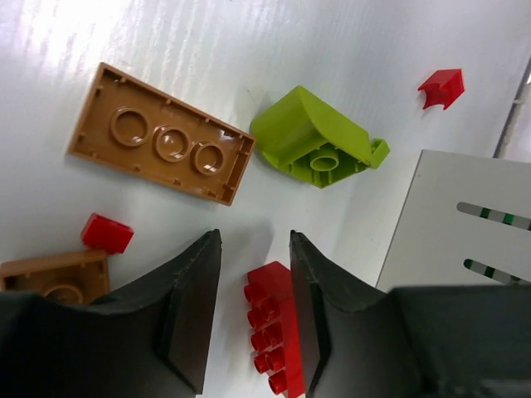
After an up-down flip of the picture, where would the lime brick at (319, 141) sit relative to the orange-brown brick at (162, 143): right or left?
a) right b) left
a
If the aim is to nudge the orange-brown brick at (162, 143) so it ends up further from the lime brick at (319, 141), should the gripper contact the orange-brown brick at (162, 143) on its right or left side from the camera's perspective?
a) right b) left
a
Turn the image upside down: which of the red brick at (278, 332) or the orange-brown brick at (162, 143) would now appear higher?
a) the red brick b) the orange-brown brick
a
